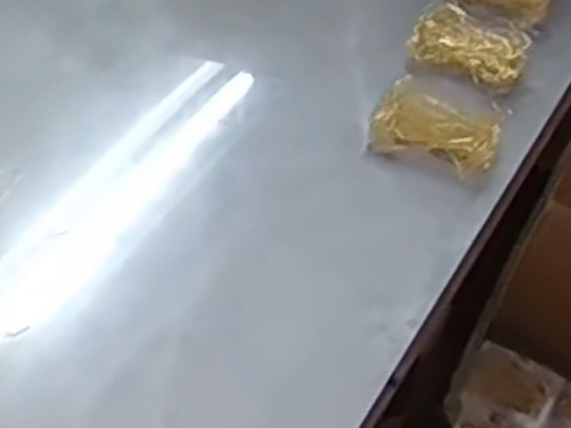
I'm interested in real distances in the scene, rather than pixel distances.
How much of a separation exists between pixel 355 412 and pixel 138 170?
0.585ft

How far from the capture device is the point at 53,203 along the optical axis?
1.604 ft

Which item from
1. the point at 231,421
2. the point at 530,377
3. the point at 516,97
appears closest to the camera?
the point at 231,421

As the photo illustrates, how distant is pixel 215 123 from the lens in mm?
534

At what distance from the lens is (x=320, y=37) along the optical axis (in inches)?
23.28

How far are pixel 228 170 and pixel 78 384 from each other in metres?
0.152

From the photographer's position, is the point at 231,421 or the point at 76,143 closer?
the point at 231,421

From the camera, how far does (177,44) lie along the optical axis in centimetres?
57.3

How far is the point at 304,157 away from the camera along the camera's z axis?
529 millimetres

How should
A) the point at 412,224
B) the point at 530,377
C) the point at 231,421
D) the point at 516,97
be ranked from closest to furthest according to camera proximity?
the point at 231,421
the point at 412,224
the point at 516,97
the point at 530,377

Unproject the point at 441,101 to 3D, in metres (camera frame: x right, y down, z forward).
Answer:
(0.095, -0.068, 0.550)

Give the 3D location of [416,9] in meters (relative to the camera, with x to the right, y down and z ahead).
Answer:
(0.089, -0.138, 0.606)

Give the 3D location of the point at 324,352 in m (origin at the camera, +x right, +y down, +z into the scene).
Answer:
(0.020, 0.071, 0.474)

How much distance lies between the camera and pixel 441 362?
52.4 cm

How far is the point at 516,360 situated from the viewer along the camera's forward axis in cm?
99.4

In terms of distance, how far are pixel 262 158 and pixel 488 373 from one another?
541 mm

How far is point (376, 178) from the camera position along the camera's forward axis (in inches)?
20.80

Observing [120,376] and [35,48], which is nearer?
[120,376]

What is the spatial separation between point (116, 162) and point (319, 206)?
11.8 cm

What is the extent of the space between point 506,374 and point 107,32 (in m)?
0.604

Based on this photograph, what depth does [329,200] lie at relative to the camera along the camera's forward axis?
519 mm

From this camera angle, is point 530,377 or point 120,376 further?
point 530,377

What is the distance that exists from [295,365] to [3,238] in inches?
6.49
